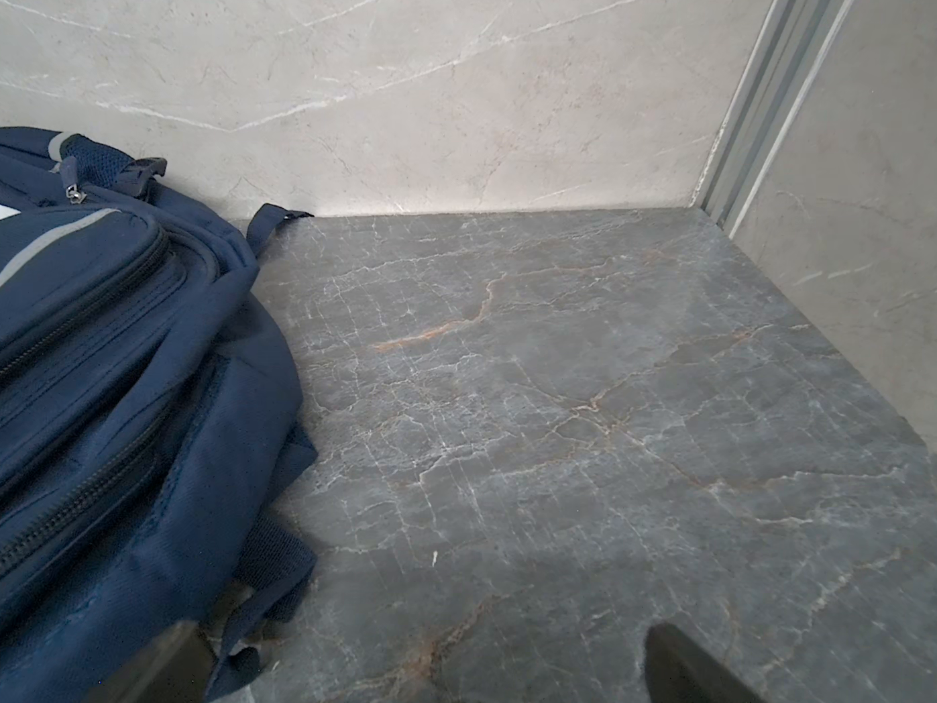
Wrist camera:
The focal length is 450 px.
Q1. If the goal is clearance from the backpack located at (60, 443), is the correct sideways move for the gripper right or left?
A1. right

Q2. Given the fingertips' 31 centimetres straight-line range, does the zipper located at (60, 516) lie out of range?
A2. no

